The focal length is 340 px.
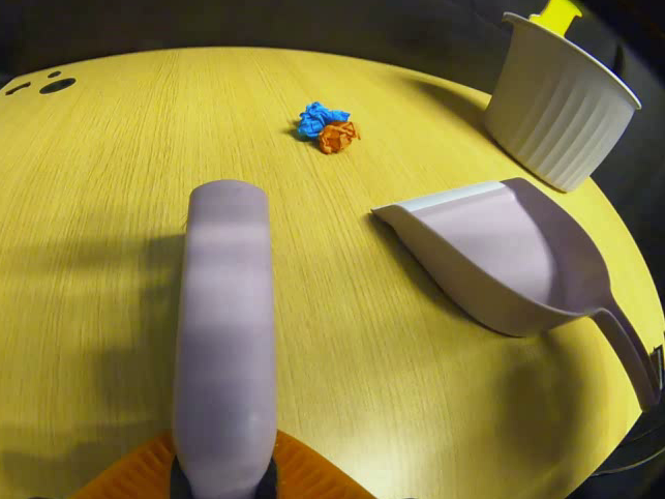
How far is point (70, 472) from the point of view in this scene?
0.269ft

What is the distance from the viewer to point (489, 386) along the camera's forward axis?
0.183m

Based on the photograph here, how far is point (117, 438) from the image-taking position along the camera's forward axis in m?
0.103

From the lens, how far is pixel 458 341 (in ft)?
0.645

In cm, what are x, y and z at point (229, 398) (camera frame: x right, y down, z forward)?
(-3.0, 5.4, 9.1)

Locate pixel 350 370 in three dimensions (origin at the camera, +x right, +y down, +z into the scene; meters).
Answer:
(0.012, 0.070, 0.164)

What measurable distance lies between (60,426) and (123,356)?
55 mm

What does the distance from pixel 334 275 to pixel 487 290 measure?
3.82 inches

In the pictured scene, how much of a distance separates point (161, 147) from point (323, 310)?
0.195 meters

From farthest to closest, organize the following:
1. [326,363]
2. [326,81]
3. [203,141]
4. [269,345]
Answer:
[326,81] > [203,141] > [326,363] > [269,345]

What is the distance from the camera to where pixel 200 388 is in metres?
0.091

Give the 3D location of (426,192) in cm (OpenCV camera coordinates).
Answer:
(8.7, -5.8, 28.6)

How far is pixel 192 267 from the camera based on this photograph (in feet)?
0.375

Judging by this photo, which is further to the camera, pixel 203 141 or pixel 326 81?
pixel 326 81

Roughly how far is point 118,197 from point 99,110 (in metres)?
0.172

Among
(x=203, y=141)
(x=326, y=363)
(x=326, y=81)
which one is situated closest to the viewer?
(x=326, y=363)

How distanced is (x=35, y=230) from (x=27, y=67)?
490mm

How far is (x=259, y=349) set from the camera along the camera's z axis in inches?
4.19

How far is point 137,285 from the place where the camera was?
0.156 meters

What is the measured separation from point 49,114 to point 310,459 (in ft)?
1.398

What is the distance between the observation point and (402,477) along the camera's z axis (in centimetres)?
13.5

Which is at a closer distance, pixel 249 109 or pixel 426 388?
pixel 426 388
